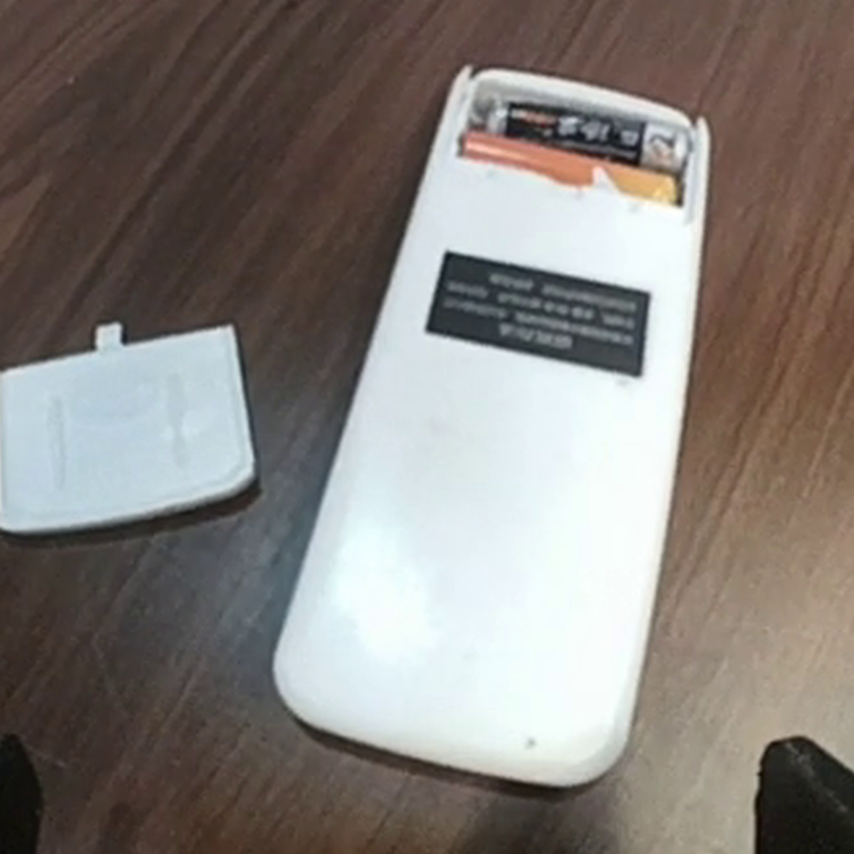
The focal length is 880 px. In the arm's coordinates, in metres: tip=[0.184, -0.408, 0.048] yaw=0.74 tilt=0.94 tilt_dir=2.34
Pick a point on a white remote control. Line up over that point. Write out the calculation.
White remote control: at (507, 474)
Where the gripper would land: (402, 795)
Error right in the image ~ 0.017 m
Error up in the image ~ 0.048 m
Image right, in the arm's axes = (cos(yaw), sin(yaw)) = (cos(0.74), sin(0.74)) = (0.738, 0.674)
Image up, in the arm's axes = (-sin(yaw), cos(yaw)) = (-0.674, 0.738)
Move = error right * image right + error up * image up = 0.017 * (0.738, 0.674) + 0.048 * (-0.674, 0.738) = (-0.020, 0.047) m
Goal = tip + move = (0.184, -0.408) + (-0.020, 0.047) = (0.164, -0.361) m
Distance to move = sqrt((-0.020)**2 + 0.047**2) = 0.051 m
Lined up already (within 0.02 m)? 0.051 >= 0.02, so no
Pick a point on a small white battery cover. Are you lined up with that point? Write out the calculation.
Small white battery cover: at (121, 434)
Where the gripper would land: (402, 795)
Error right in the image ~ -0.051 m
Error up in the image ~ 0.060 m
Image right, in the arm's axes = (cos(yaw), sin(yaw)) = (cos(0.74), sin(0.74)) = (0.738, 0.674)
Image up, in the arm's axes = (-sin(yaw), cos(yaw)) = (-0.674, 0.738)
Move = error right * image right + error up * image up = -0.051 * (0.738, 0.674) + 0.060 * (-0.674, 0.738) = (-0.078, 0.010) m
Goal = tip + move = (0.184, -0.408) + (-0.078, 0.010) = (0.106, -0.398) m
Distance to move = sqrt((-0.078)**2 + 0.010**2) = 0.079 m
Lined up (within 0.02 m)? 0.079 >= 0.02, so no
